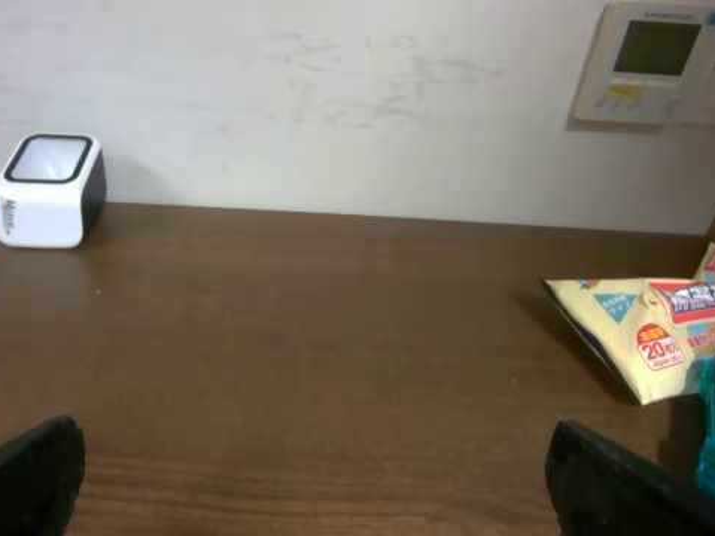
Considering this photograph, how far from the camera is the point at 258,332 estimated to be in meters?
0.395

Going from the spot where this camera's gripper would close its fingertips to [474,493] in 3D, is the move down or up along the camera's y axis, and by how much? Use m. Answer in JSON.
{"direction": "down", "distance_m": 0.098}

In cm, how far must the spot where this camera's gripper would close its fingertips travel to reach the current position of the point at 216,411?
24.6

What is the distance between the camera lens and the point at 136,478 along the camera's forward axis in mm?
265

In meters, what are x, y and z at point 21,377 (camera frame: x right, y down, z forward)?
(-0.237, 0.077, 0.319)

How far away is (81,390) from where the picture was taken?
1.034 feet

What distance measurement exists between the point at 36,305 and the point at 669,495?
45.2 cm

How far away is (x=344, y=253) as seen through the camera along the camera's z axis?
0.536 metres

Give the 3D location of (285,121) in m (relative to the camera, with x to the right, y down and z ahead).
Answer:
(-0.087, -0.175, 0.571)

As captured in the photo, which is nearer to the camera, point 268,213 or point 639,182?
point 268,213

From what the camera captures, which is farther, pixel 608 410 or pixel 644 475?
pixel 608 410

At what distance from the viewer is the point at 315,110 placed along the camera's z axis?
0.570m

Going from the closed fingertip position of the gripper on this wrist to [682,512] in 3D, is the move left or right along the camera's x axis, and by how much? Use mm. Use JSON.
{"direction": "right", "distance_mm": 51}

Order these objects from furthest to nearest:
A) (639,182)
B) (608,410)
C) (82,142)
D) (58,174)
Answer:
(639,182), (82,142), (58,174), (608,410)

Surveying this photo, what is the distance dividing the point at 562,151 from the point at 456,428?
0.434m

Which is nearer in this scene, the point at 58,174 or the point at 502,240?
the point at 58,174

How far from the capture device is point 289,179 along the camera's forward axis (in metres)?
0.606

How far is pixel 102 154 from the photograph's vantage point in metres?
0.524

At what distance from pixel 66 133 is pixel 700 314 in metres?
0.675

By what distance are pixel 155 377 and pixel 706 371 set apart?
0.411 meters

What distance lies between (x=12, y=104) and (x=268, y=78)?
0.993ft

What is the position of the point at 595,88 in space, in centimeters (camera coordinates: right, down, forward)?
(27.8, -21.1, 59.2)

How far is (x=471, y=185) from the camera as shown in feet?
2.090

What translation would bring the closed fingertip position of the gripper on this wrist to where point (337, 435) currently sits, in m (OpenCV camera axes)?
(-0.005, 0.074, 0.219)

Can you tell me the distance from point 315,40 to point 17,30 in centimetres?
32.7

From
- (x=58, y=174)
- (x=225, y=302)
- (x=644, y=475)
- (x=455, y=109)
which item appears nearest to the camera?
(x=644, y=475)

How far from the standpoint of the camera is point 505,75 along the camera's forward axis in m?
0.577
